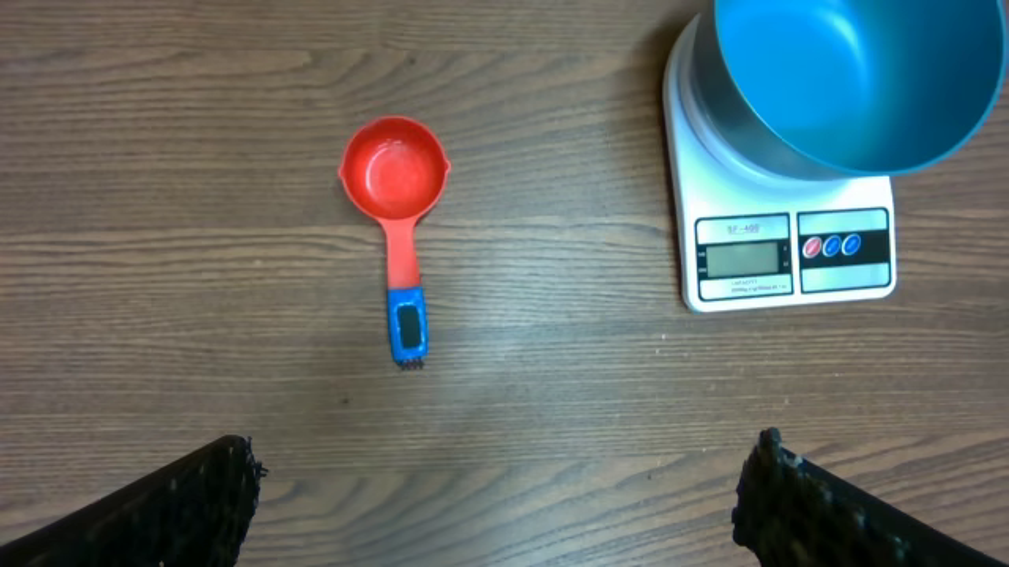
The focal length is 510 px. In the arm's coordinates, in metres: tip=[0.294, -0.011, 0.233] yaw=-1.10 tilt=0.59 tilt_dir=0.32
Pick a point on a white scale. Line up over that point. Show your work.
White scale: pixel (785, 238)
Where the gripper would land: (466, 382)
Gap right in the image ≈ 0.212 m
Gap up in the image ≈ 0.097 m
Image right, in the arm's axes = (cos(yaw), sin(yaw)) = (cos(-1.10), sin(-1.10)) = (0.454, -0.891)
Image up, in the arm's axes = (-sin(yaw), cos(yaw)) = (0.891, 0.454)
Move = gap right · image right + gap up · image up = 0.212 · (0.454, -0.891) + 0.097 · (0.891, 0.454) = (0.183, -0.145) m
New position = tip + move = (0.294, -0.011) + (0.183, -0.145) = (0.477, -0.156) m
Distance to move = √(0.183² + (-0.145)²) = 0.233 m
Lined up already (within 0.02 m)? 0.233 ≥ 0.02, so no
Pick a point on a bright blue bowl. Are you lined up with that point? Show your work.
Bright blue bowl: pixel (848, 85)
Where the gripper would land: (466, 382)
Gap right in the image ≈ 0.250 m
Gap up in the image ≈ 0.198 m
Image right, in the arm's axes = (cos(yaw), sin(yaw)) = (cos(-1.10), sin(-1.10)) = (0.454, -0.891)
Image up, in the arm's axes = (-sin(yaw), cos(yaw)) = (0.891, 0.454)
Move = gap right · image right + gap up · image up = 0.250 · (0.454, -0.891) + 0.198 · (0.891, 0.454) = (0.290, -0.133) m
New position = tip + move = (0.294, -0.011) + (0.290, -0.133) = (0.584, -0.144) m
Distance to move = √(0.290² + (-0.133)²) = 0.319 m
Lined up (within 0.02 m)? 0.319 ≥ 0.02, so no
